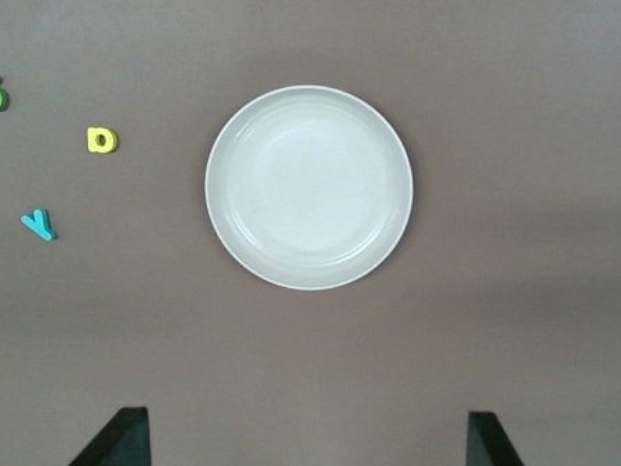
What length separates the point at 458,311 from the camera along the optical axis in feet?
1.85

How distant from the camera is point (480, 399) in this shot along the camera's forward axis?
23.15 inches

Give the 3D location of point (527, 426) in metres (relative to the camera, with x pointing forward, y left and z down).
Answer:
(0.591, -0.244, 0.217)

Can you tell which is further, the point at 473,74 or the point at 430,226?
the point at 430,226

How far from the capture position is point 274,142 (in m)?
0.53

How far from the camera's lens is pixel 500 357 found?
0.57 m

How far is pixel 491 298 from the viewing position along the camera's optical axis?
0.56m

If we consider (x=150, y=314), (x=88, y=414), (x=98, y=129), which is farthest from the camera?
(x=88, y=414)

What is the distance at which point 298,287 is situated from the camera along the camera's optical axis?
55.1 cm

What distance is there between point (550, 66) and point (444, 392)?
0.36 m

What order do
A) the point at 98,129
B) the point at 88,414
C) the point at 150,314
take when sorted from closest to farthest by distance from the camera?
the point at 98,129 < the point at 150,314 < the point at 88,414

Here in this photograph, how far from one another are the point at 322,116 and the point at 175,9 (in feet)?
0.55

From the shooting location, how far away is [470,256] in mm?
546

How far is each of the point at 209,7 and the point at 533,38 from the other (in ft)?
1.00

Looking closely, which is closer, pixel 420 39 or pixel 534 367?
pixel 420 39

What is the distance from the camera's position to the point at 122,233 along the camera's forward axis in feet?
1.88

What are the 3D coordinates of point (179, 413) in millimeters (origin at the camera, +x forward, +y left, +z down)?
(623, 146, 203)

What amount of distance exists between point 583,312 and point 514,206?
0.14 meters

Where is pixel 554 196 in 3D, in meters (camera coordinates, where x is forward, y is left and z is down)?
(0.523, -0.244, -0.036)

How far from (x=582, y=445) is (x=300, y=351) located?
1.109ft

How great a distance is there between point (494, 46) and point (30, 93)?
44.9 centimetres

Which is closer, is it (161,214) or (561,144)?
(561,144)

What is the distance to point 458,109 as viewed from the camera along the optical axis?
0.51 meters
